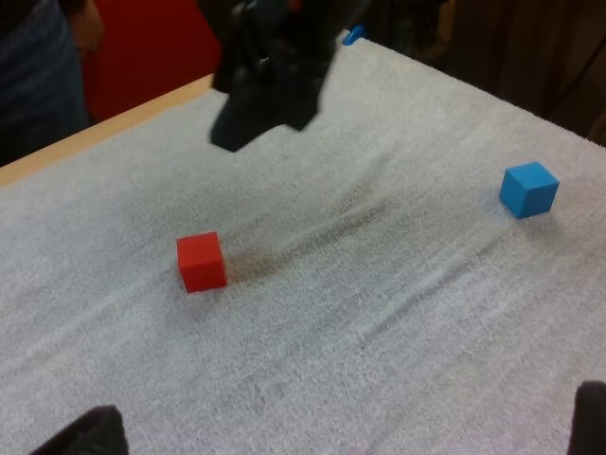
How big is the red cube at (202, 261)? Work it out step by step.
Physical span ~ 4.1 cm
Edge pixels: (177, 266), (224, 258)
Span in pixels = sqrt((224 - 177)**2 + (266 - 258)**2) = 48 px
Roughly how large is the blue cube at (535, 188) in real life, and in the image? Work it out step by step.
Physical span ~ 6.1 cm
Edge pixels: (499, 197), (559, 183)
Span in pixels = sqrt((559 - 499)**2 + (197 - 183)**2) = 62 px
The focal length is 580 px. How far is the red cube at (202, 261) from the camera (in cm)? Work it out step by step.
Depth = focal length * physical span / span in pixels = 580 * 4.1 / 48 = 49.5 cm
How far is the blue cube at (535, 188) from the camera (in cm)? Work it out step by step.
Depth = focal length * physical span / span in pixels = 580 * 6.1 / 62 = 57.1 cm
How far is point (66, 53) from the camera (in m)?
0.795
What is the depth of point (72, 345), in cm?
50.9
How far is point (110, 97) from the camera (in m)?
1.065
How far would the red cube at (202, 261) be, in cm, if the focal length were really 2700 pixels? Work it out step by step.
Depth = focal length * physical span / span in pixels = 2700 * 4.1 / 48 = 230.6 cm
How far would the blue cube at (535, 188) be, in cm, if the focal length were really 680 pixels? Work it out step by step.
Depth = focal length * physical span / span in pixels = 680 * 6.1 / 62 = 66.9 cm
